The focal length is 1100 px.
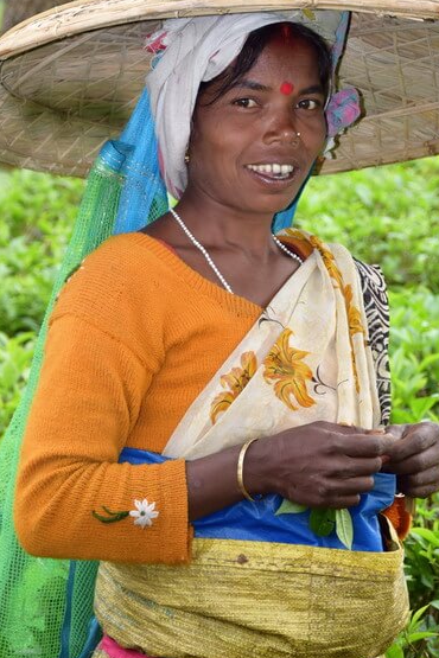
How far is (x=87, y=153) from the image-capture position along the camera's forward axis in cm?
228

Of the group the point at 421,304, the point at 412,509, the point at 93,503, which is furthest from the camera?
the point at 421,304

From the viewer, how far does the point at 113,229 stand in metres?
1.87

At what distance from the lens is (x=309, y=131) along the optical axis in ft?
5.71

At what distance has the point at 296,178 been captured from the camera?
1748mm

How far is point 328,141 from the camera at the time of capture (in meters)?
2.03

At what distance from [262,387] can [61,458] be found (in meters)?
0.31

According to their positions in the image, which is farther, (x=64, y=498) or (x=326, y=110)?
(x=326, y=110)

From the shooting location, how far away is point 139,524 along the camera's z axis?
1.49 m

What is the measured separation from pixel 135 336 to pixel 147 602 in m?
0.40

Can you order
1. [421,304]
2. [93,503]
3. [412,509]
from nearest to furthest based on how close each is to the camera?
[93,503] < [412,509] < [421,304]

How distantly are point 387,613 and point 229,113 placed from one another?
2.61 ft

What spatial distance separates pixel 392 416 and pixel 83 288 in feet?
4.40

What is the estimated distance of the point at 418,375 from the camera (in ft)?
9.69

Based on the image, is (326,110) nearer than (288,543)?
No

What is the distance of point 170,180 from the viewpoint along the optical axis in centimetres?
184

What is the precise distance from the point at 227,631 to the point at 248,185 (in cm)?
67

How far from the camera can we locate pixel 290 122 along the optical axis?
170 cm

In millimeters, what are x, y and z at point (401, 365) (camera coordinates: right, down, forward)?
(508, 102, 3053)

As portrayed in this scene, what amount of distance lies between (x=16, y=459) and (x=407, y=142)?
3.36ft

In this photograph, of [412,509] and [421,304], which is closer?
[412,509]

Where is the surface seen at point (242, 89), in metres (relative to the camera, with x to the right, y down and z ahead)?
(0.04, -0.37, 1.70)

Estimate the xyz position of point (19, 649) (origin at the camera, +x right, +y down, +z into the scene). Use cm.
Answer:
(-34, 55, 191)
